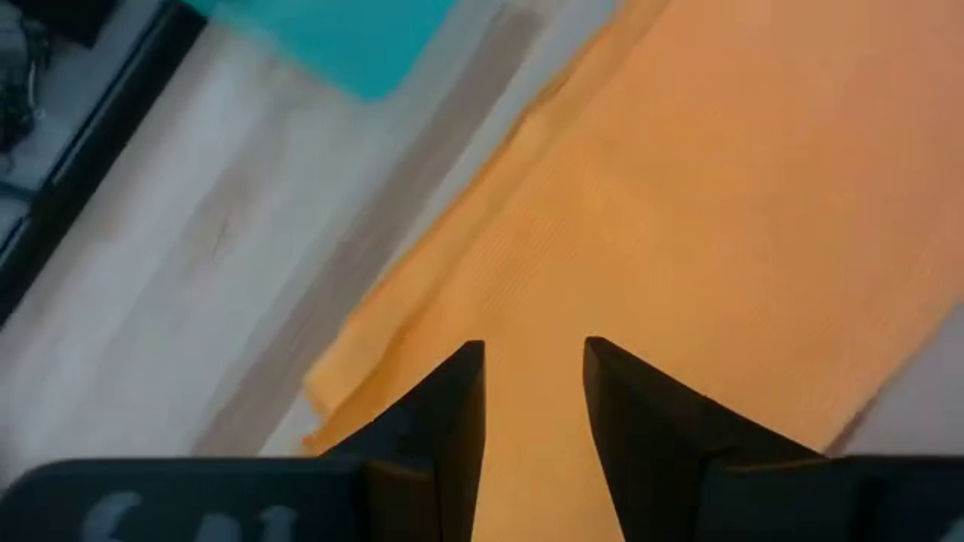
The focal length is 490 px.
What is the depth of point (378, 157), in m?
0.24
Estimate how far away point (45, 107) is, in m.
0.32
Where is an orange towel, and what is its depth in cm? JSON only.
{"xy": [708, 217], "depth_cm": 17.8}
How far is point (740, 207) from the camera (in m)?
0.17
